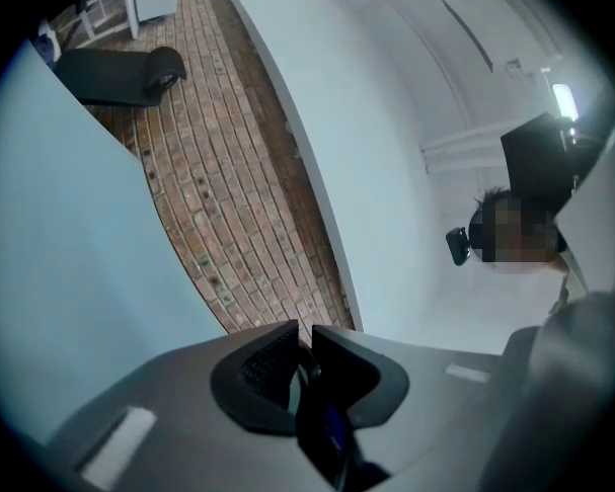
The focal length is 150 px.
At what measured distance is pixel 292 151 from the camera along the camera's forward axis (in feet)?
2.313

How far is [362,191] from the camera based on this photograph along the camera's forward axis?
765 mm

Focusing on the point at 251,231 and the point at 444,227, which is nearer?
the point at 251,231

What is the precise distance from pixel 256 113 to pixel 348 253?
83.2 cm

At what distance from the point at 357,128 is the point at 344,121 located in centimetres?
8.9

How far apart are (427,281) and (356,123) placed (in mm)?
1632

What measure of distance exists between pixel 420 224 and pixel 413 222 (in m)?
0.156

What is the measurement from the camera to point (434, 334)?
1.453m

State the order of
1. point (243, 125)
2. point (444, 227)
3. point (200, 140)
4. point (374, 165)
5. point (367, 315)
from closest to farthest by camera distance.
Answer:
point (200, 140) → point (243, 125) → point (374, 165) → point (367, 315) → point (444, 227)

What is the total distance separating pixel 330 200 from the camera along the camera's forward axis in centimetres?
67.3

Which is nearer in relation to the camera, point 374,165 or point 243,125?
point 243,125

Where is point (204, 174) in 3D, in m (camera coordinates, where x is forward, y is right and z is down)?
(0.524, -0.420, -0.295)

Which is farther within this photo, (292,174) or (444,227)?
(444,227)

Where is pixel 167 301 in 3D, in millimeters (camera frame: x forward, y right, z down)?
(320, -387, 152)

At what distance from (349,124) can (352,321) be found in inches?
50.55

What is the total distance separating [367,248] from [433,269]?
129.0 centimetres

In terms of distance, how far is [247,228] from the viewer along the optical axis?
2.105ft

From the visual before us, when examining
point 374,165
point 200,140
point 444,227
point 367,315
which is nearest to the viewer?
point 200,140

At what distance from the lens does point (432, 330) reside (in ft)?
4.875

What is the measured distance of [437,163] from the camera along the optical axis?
3.666 ft

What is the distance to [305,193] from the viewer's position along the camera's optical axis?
2.510 feet

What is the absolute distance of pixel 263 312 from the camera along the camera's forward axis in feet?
2.341

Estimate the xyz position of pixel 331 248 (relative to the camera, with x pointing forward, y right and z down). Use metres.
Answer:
(0.877, 0.140, 0.014)
